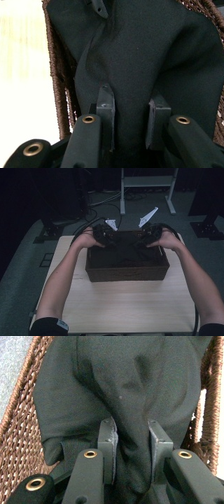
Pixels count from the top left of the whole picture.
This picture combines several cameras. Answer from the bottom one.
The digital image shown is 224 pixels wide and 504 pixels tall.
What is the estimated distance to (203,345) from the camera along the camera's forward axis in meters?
0.133

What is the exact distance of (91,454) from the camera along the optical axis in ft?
0.239

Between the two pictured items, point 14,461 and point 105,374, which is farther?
point 14,461

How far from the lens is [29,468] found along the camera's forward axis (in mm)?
270

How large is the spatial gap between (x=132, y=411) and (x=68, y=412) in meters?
0.048

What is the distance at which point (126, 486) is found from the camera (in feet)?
0.288

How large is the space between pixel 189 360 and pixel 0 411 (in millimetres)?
1409

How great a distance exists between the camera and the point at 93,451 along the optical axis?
74 mm

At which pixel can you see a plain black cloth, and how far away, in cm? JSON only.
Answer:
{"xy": [124, 381], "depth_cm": 7.9}

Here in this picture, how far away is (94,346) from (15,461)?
0.230 meters

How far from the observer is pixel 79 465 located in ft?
0.207

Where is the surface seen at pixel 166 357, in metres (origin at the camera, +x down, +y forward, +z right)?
(-0.040, 0.096, 0.035)

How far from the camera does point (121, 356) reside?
0.077m

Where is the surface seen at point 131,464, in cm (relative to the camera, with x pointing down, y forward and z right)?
(2.5, 8.7, 1.1)

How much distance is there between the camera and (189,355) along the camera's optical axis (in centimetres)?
11.1

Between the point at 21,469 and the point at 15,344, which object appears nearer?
the point at 21,469

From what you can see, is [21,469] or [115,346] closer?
[115,346]
